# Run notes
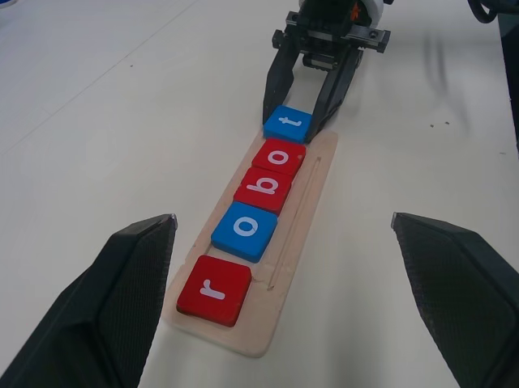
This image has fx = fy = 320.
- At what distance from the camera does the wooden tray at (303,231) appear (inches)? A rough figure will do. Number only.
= 8
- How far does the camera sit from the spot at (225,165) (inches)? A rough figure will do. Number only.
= 10
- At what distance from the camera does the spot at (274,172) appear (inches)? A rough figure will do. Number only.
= 9
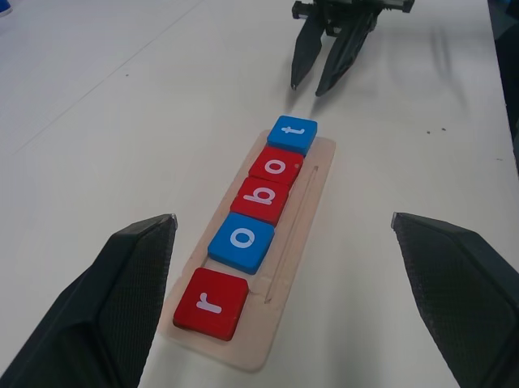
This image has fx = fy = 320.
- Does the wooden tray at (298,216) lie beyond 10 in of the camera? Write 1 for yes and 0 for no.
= 0
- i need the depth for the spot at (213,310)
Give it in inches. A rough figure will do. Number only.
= 6
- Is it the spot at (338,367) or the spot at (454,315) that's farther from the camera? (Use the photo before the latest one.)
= spot at (338,367)
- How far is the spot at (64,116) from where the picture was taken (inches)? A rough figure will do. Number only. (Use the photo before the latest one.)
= 12
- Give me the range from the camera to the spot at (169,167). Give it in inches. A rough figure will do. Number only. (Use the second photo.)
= 10
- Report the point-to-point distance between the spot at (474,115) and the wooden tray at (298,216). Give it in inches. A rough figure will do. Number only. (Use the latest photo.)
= 8
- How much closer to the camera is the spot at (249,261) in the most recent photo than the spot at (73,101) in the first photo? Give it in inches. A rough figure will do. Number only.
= 6
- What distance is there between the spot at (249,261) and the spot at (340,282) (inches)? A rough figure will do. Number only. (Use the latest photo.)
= 2
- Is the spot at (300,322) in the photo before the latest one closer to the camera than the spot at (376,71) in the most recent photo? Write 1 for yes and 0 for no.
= 1
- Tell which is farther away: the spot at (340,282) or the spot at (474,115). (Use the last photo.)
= spot at (474,115)
